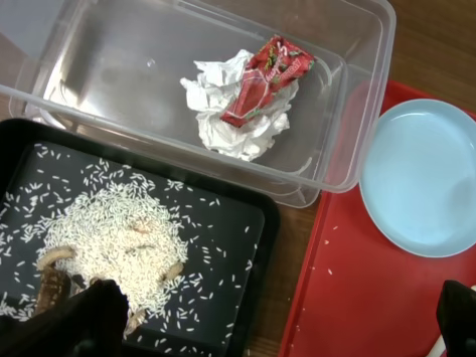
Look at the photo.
Q1. Does the plate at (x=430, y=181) lie closer than 0.1m to the tips of the claw?
(A) No (B) Yes
A1. A

Q2. How far apart are the jaw tips and the red wrapper?
(A) 0.303m (B) 0.167m
A2. A

